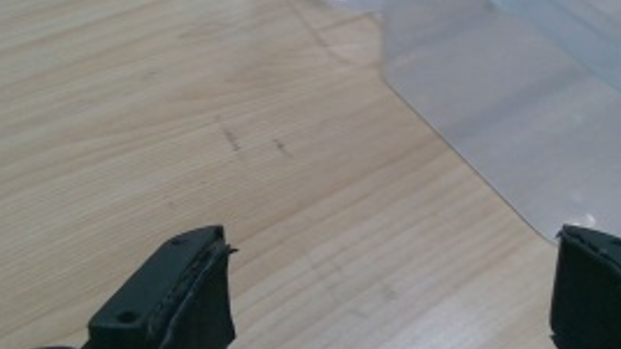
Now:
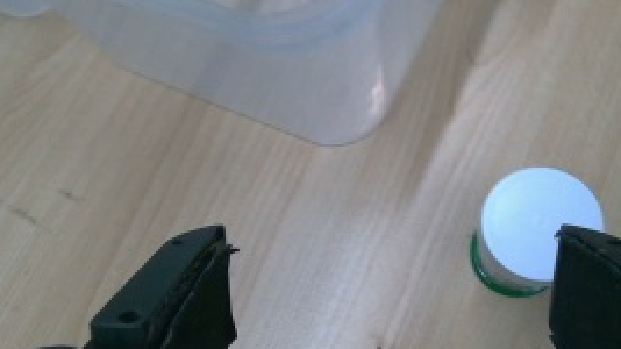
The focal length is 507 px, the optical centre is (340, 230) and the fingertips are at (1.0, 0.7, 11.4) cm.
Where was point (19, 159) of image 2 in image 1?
[256, 98]
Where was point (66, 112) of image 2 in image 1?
[318, 88]
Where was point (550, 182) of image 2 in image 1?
out of view
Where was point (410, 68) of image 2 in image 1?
out of view
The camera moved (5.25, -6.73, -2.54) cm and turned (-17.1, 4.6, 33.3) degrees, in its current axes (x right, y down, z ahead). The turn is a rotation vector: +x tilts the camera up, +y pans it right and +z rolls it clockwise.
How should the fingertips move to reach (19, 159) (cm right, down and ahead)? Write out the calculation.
Same point in image 1: (256, 98)
Lens distortion: small
With the camera's turn undone = (256, 98) rotated by (17.1, -4.6, -33.3) degrees = (89, 16)
Parallax in y = 16 - 159 = -143 px
Pixels from centre = 16 - 230 = -214 px
Depth = (focal length · move down - pixels from centre · move ahead) / parallax = (507 · (-6.73) - (-214) · (-2.54)) / (-143) = (-3412.11 - 543.56) / (-143) = -3955.67 / (-143) = 27.7 cm
Right of the camera = (x - centre x) · depth / focal length = (19 - 340) · 27.7 / 507 = -17.5 cm
Down from the camera = (y - centre y) · depth / focal length = (159 - 230) · 27.7 / 507 = -3.9 cm
From the fingertips = (right, down, depth) - fingertips = (-17.5, -3.9, 27.7) - (1.0, 0.7, 11.4) = (-18.5, -4.6, 16.3) cm
Would closing now pinch that exact spot? no
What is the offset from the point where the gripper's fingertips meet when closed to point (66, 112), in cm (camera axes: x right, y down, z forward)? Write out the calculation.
Same point in image 1: (318, 88)
Lens distortion: small
With the camera's turn undone = (318, 88) rotated by (17.1, -4.6, -33.3) degrees = (140, -34)
Parallax in y = -34 - 112 = -146 px
Pixels from centre = -34 - 230 = -264 px
Depth = (focal length · move down - pixels from centre · move ahead) / parallax = (507 · (-6.73) - (-264) · (-2.54)) / (-146) = (-3412.11 - 670.56) / (-146) = -4082.67 / (-146) = 28.0 cm
Right of the camera ≈ -15.3 cm
Down from the camera ≈ -6.6 cm
From the fingertips = (right, down, depth) - fingertips = (-15.3, -6.6, 28.0) - (1.0, 0.7, 11.4) = (-16.3, -7.3, 16.6) cm
Would closing now pinch that exact spot? no
